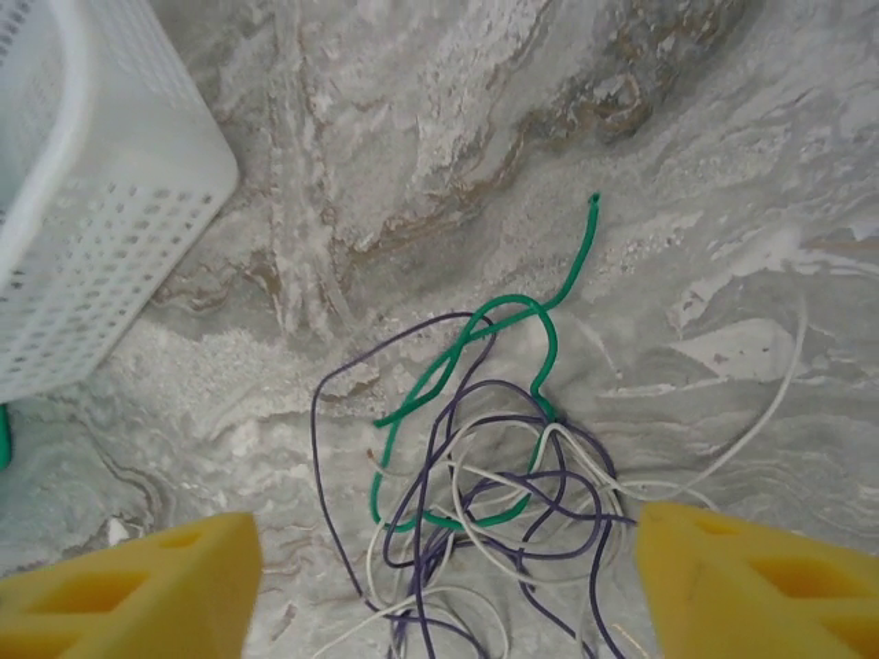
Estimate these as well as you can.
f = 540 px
1. Say whether the white basket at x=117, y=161 is less than 0.3m from the pincer tips. Return JSON.
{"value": true}
